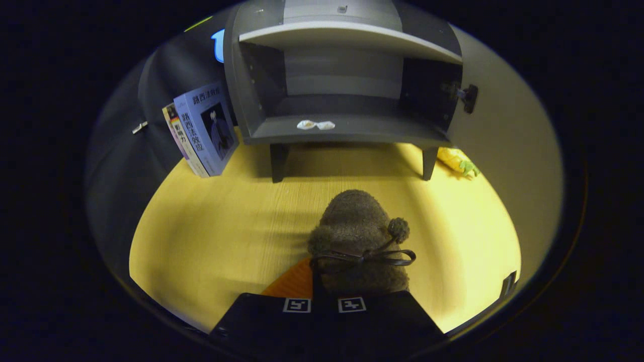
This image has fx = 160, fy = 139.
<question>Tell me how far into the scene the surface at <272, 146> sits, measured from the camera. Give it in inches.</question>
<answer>About 11 in from the camera.</answer>
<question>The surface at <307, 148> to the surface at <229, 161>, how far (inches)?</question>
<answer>The distance is about 8 in.</answer>
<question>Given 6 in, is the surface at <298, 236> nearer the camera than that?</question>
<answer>No.</answer>
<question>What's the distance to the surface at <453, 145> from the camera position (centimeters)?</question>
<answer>The depth is 21 cm.</answer>
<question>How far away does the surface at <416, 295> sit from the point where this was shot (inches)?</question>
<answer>Estimated at 6 in.</answer>
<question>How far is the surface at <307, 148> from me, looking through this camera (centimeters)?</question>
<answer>Roughly 40 cm.</answer>
